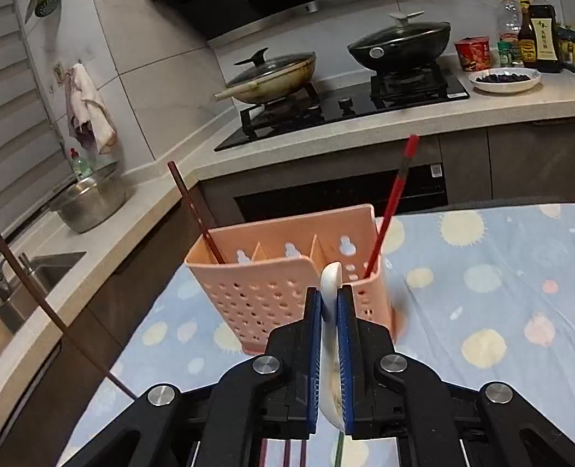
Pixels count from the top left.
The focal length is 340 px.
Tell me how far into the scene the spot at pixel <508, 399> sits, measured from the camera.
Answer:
54 millimeters
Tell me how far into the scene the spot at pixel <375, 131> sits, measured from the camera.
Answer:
734 millimeters
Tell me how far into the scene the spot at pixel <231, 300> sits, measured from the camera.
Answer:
339 millimeters
